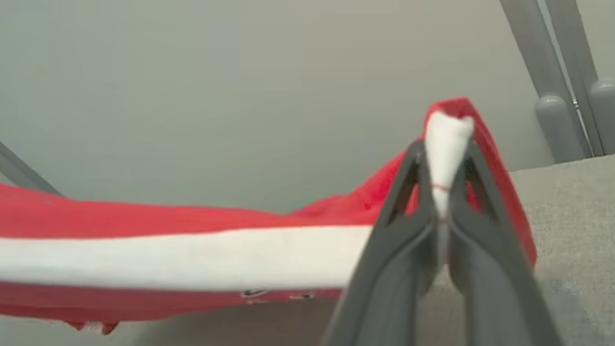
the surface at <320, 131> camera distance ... 72.7 cm.
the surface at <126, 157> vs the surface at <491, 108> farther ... The surface at <126, 157>.
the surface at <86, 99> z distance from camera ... 86.6 cm.
